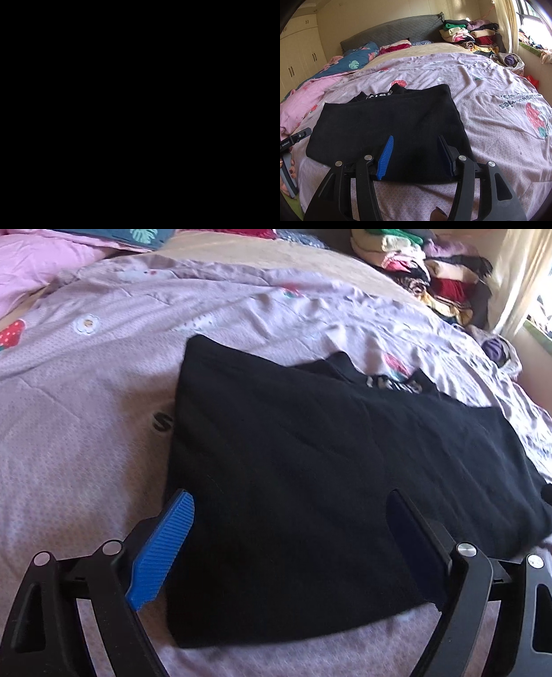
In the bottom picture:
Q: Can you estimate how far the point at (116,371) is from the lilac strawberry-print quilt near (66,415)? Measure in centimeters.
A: 6.5
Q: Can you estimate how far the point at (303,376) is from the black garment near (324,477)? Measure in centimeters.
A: 10.2
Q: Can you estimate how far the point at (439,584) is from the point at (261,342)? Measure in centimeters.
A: 30.5
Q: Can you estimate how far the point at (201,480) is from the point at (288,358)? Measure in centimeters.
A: 19.7
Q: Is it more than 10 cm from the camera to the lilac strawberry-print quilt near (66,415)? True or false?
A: True
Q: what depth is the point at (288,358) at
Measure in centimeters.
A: 29.3
